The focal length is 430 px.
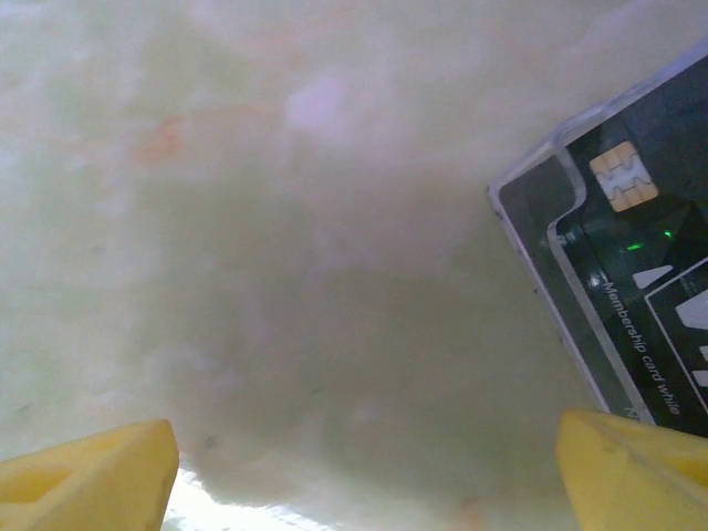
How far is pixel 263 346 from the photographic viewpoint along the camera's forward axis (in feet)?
0.357

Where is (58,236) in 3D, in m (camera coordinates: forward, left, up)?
(0.116, 0.081, 0.008)

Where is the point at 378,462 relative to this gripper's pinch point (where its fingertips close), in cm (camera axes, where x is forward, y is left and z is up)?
(1.2, -0.4, -1.2)

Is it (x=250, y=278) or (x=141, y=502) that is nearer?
(x=141, y=502)

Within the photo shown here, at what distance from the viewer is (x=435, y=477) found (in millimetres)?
103

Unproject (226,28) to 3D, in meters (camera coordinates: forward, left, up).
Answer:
(0.114, 0.035, 0.063)

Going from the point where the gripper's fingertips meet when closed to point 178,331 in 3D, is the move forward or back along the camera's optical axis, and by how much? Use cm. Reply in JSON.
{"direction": "forward", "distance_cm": 1.8}

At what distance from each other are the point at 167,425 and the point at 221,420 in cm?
2.1

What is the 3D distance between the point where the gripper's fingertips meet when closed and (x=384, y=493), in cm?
2.3

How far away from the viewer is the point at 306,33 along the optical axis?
11.1cm

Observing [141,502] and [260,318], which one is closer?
[141,502]

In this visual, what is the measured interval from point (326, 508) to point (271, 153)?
90 mm

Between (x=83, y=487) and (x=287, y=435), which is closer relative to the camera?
(x=83, y=487)

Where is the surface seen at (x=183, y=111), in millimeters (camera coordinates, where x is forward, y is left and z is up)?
(114, 46, 41)

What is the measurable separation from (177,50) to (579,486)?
14.1cm

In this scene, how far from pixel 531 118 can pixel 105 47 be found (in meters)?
0.115

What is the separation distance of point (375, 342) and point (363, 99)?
6.1 centimetres

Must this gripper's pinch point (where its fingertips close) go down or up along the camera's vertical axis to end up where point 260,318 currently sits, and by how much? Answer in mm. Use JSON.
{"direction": "up", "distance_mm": 23}

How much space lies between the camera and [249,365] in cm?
10.9

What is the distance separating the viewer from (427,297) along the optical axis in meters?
0.106

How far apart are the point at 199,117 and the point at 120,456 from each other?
0.082 metres

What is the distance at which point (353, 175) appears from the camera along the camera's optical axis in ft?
0.356

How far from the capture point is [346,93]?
4.32 inches

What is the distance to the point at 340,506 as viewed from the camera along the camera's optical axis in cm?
10.5

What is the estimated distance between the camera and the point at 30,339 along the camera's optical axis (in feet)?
0.378
